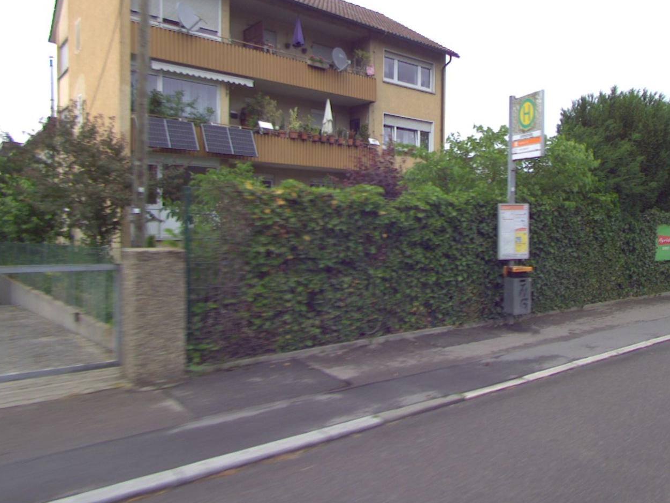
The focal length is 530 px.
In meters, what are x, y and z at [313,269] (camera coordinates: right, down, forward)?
(-0.25, 0.20, 6.39)

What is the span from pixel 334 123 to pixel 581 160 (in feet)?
45.8

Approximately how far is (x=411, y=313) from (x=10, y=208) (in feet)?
58.8

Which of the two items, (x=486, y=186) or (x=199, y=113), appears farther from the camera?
(x=199, y=113)

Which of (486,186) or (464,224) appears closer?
(464,224)

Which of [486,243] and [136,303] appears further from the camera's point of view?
[486,243]

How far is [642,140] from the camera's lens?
1125 cm

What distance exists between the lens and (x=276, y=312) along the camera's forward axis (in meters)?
6.12

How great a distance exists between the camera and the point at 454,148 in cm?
1124

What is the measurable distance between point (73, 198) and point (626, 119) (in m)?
13.6

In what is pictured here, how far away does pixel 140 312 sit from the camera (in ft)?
17.0

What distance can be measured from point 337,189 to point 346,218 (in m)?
0.35

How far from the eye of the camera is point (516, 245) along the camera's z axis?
26.5 feet

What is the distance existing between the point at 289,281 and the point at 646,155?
26.9 feet

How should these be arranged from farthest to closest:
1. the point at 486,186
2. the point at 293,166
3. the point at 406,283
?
the point at 293,166
the point at 486,186
the point at 406,283

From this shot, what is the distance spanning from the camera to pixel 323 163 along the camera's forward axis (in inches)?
786

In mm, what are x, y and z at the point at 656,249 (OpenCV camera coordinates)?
(7317, -35, 11560)

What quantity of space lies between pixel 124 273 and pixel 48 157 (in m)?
9.65

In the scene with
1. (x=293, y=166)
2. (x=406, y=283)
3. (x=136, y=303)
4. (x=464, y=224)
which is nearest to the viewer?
(x=136, y=303)

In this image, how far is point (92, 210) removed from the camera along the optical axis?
537 inches

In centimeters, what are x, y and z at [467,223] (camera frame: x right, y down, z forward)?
(197, -40, 775)

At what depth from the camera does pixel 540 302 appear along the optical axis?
8964mm

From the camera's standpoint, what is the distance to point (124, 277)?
5.48 m
